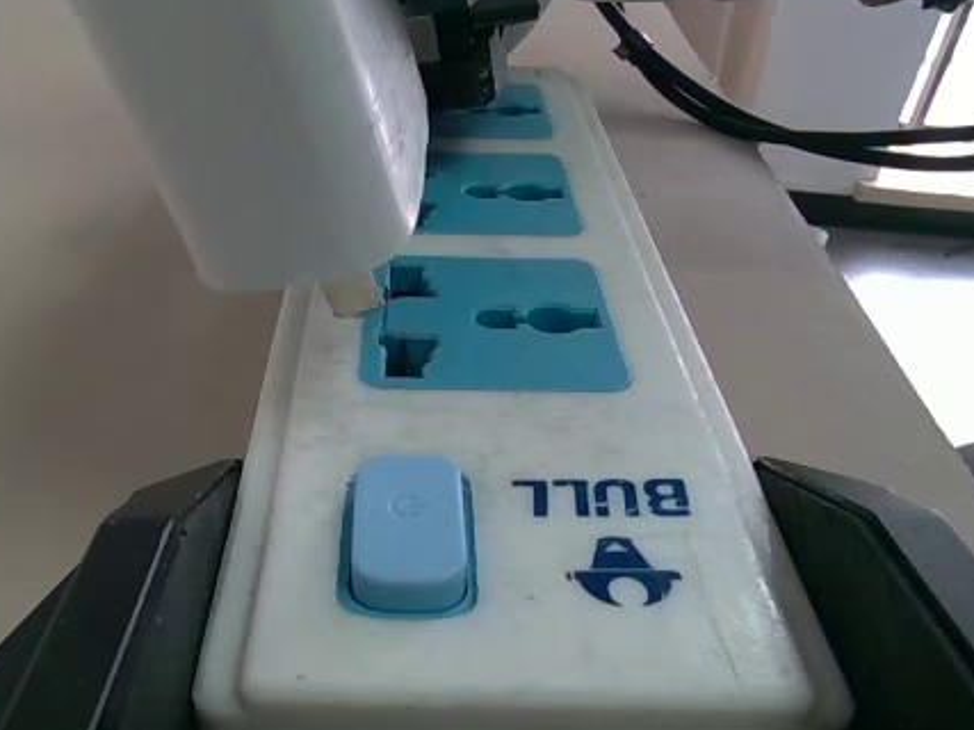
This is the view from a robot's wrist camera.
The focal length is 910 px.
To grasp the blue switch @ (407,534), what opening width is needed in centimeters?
1.1 cm

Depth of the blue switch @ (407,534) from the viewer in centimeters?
8.3 cm

